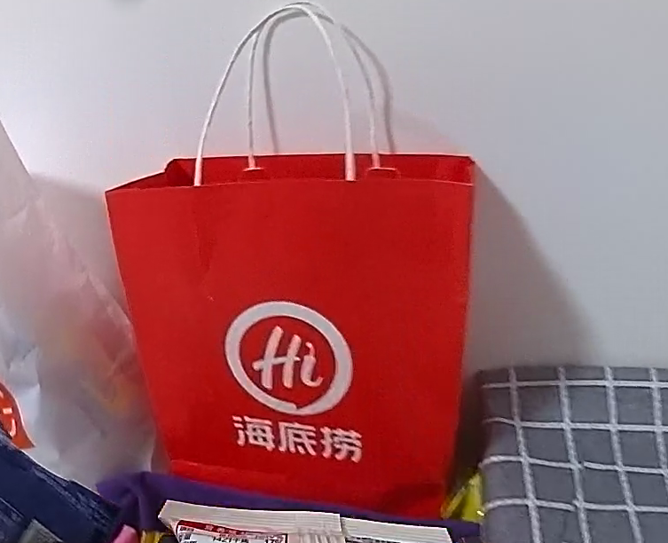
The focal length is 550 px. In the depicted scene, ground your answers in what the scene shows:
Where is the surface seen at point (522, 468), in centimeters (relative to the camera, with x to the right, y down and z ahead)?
(13.9, 13.7, 36.2)

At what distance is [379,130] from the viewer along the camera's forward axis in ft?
1.29

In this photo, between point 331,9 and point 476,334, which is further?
point 476,334

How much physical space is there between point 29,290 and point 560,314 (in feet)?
1.34

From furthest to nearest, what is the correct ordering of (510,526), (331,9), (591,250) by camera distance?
(591,250) > (331,9) > (510,526)

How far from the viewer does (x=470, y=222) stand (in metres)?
0.30

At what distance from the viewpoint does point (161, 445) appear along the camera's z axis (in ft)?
1.45

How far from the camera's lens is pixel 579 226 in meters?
0.39

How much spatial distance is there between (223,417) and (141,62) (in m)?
0.29

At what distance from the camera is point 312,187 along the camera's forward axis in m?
0.31

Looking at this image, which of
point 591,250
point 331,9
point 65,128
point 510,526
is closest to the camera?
point 510,526

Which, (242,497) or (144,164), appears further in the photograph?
(144,164)

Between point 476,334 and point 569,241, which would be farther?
point 476,334

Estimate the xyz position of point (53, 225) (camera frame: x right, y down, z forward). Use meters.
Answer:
(-0.212, -0.045, 0.384)

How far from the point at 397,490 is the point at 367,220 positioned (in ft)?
0.65

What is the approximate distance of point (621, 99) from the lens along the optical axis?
350mm

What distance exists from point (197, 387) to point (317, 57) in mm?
253

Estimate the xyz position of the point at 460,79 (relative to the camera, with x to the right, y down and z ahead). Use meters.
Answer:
(0.088, -0.141, 0.369)

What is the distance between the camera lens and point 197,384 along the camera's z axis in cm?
37.1

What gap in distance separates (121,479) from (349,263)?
260mm

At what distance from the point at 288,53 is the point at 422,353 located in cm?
23.4

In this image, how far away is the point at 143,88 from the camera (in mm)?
407

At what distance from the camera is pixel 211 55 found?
1.279 ft
